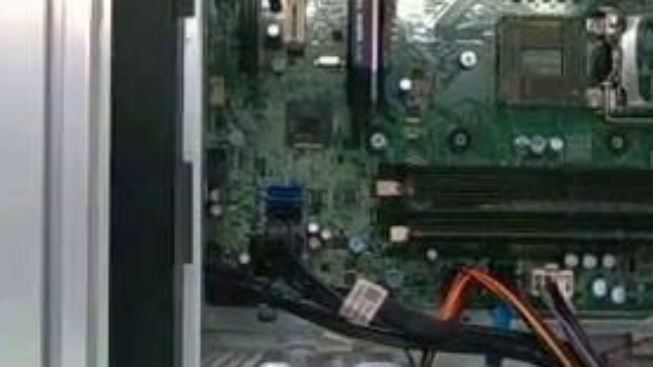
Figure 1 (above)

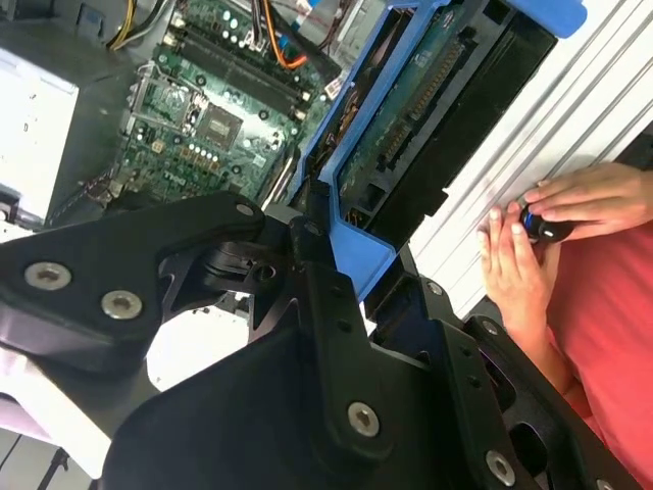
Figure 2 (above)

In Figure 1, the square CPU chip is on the right.
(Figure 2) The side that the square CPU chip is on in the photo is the left.
